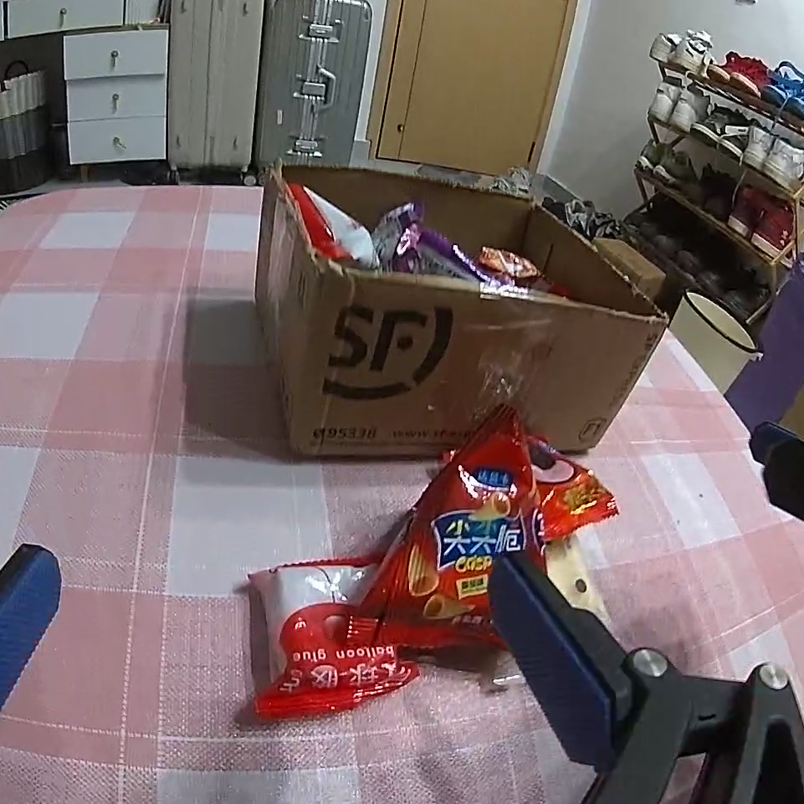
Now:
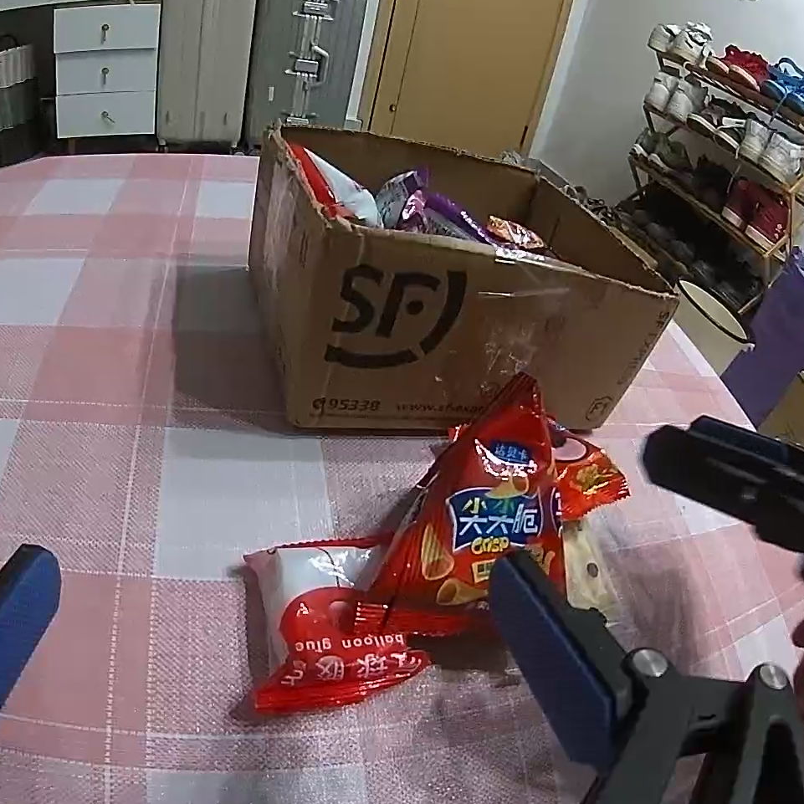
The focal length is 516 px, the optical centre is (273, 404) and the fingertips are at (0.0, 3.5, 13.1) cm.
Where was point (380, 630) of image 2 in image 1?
[371, 642]
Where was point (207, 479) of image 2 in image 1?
[216, 504]
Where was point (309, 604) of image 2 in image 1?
[306, 618]
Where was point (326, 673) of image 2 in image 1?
[321, 681]
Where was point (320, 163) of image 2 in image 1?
[318, 202]
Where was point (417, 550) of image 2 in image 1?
[404, 569]
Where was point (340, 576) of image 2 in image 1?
[335, 592]
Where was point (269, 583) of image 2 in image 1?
[271, 600]
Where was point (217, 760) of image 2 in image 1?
[222, 762]
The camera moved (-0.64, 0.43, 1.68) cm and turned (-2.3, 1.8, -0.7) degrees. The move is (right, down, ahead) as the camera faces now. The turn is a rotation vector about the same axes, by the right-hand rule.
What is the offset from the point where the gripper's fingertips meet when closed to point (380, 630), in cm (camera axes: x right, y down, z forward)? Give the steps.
In image 1: (371, 642)
Lens distortion: large, but it has little effect on this depth
With the camera's turn undone = (371, 642) rotated by (2.3, -1.8, 0.7) degrees = (350, 617)
Parallax in x = 350 − 380 = -30 px
Pixels from centre = 350 − 273 = 77 px
Depth = (focal length × move right − pixels from centre × move ahead) ÷ parallax = (516 × (-0.64) − 77 × 1.68) ÷ (-30) = (-330.24 − 129.36) ÷ (-30) = -459.6 ÷ (-30) = 15.3 cm
Right of the camera ≈ 3.5 cm
Down from the camera ≈ 7.3 cm
From the fingertips = (right, down, depth) − fingertips = (3.5, 7.3, 15.3) − (0.0, 3.5, 13.1) = (3.5, 3.8, 2.2) cm
Between the fingers? no
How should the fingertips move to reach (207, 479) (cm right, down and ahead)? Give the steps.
In image 1: (216, 504)
Lens distortion: small
With the camera's turn undone = (216, 504) rotated by (2.3, -1.8, 0.7) degrees = (199, 482)
Parallax in x = 199 − 207 = -8 px, too small to triangulate
Estimated depth ≈ 22.4 cm
Right of the camera = (x − centre x) × depth ÷ focal length = (207 − 273) × 22.4 ÷ 516 = -2.9 cm
Down from the camera = (y − centre y) × depth ÷ focal length = (479 − 404) × 22.4 ÷ 516 = 3.3 cm
From the fingertips = (right, down, depth) − fingertips = (-2.9, 3.3, 22.4) − (0.0, 3.5, 13.1) = (-2.9, -0.2, 9.3) cm
Between the fingers? no
